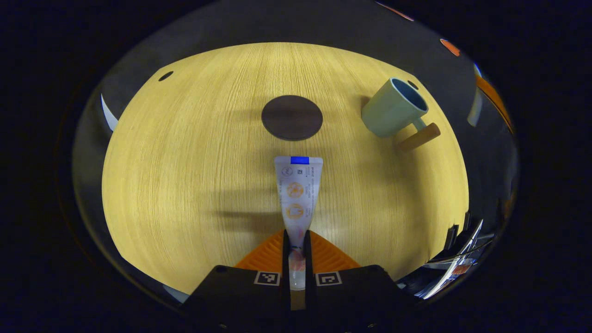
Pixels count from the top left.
Q1. What's the distance to the point at (255, 267) from the camera position? Use centimetres. Return JSON.
A1. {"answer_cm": 7}

Q2. Guess how far the point at (325, 145) is from the lens. Use centimetres. Return JSON.
A2. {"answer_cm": 22}

Q3. Which of the point at (245, 203) and the point at (306, 147) is the camera farther from? Return JSON.
A3. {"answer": "point at (306, 147)"}

Q4. The point at (253, 107) and the point at (255, 267): distance? Use centimetres. Return JSON.
A4. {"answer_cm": 25}

Q5. Give the depth of the point at (253, 107) relative to the camera. Use centimetres. Return JSON.
A5. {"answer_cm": 22}

